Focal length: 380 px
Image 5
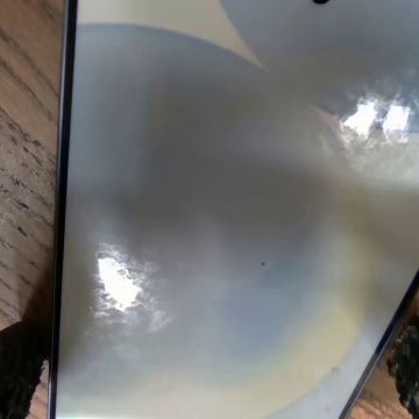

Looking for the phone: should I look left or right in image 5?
right
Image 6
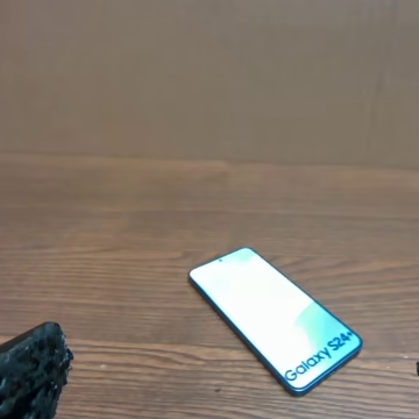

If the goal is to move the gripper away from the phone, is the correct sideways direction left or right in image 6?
left
